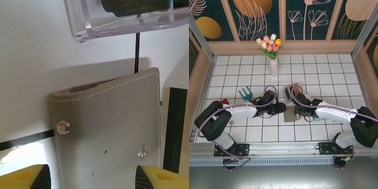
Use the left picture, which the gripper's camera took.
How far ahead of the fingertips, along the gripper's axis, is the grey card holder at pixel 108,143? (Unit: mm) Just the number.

33

